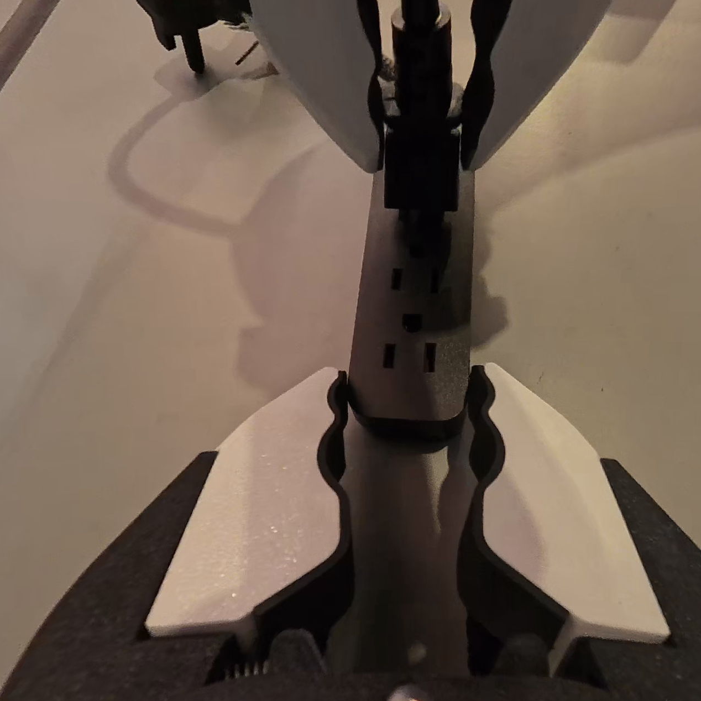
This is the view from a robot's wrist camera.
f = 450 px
The surface at [619, 223] vs the surface at [510, 126], which is nearer the lens?
Options: the surface at [619, 223] | the surface at [510, 126]
the surface at [510, 126]
How far from the camera would you say the surface at [346, 67] is?
Options: 0.106m | 0.052m
0.106m
Give me the range from the camera to the surface at [622, 638].
Options: 0.155m | 0.052m | 0.090m
0.052m
Give the depth of the surface at [555, 224] relative to the camera.
Options: 0.181m | 0.333m | 0.099m | 0.054m
0.181m
In terms of depth, which comes first from the camera: the surface at [594, 113] or the surface at [446, 224]?
Options: the surface at [594, 113] | the surface at [446, 224]
the surface at [446, 224]
What's the distance between the surface at [622, 638] and the surface at [594, 113]?
Options: 1.087m | 0.225m | 0.494m
0.225m
